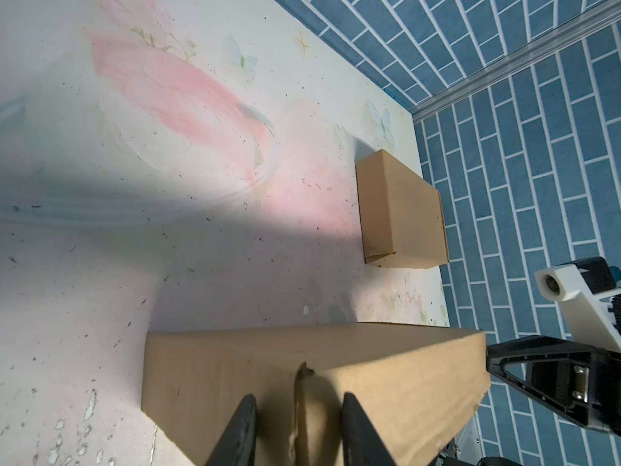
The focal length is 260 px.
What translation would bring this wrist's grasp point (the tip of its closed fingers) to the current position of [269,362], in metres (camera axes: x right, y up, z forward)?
(-0.010, 0.012, 0.007)

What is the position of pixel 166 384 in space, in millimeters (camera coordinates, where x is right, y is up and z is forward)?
(-90, -89, 152)

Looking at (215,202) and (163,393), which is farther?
(215,202)

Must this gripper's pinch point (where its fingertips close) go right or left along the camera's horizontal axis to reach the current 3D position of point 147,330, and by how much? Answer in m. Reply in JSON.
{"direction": "left", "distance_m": 0.119}

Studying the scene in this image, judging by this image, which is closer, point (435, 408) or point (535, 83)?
point (435, 408)

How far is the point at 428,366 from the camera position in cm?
15.5

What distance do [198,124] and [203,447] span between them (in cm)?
25.0

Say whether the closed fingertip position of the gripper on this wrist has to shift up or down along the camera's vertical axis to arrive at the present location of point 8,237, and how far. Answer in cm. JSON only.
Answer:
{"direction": "up", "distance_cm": 5.6}

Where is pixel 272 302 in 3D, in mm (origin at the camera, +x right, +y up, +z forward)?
(-43, -73, 282)

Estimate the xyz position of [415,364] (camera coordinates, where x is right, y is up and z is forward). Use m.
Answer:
(0.058, -0.068, 0.142)

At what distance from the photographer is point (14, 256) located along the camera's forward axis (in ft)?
0.481

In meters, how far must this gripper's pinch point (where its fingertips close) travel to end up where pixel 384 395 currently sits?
0.047

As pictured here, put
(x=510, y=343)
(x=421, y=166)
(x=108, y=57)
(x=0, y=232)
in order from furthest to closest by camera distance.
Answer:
(x=421, y=166)
(x=510, y=343)
(x=108, y=57)
(x=0, y=232)

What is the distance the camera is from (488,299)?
71.4 centimetres

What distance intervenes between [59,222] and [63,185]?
24 mm

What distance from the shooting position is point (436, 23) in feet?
1.786

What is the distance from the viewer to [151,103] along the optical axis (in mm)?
230

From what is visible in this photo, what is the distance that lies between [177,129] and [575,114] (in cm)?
81.1

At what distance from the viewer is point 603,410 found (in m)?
0.228

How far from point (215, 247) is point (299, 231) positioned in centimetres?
12.0

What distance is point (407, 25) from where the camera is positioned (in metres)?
0.532

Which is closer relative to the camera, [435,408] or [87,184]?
[435,408]

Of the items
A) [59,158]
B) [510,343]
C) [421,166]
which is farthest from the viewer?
[421,166]

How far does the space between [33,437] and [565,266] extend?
45.1 cm

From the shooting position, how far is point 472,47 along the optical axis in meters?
0.632

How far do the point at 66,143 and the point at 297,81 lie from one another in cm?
30.4

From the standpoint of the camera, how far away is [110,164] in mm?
196
